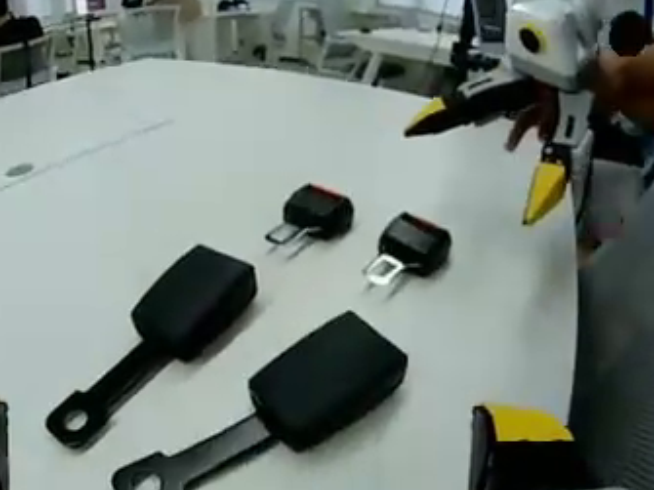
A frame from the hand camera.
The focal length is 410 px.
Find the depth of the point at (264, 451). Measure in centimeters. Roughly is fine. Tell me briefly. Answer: Around 20cm.
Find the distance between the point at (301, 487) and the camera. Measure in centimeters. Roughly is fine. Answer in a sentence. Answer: I'd say 18cm.
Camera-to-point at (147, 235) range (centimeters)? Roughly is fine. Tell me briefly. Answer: About 34cm.
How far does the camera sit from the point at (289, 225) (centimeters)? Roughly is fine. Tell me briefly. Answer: 36cm, roughly.
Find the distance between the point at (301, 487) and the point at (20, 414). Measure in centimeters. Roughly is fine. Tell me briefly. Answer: Just about 16cm.
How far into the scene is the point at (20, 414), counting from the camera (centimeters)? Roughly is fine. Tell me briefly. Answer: Maybe 18cm.
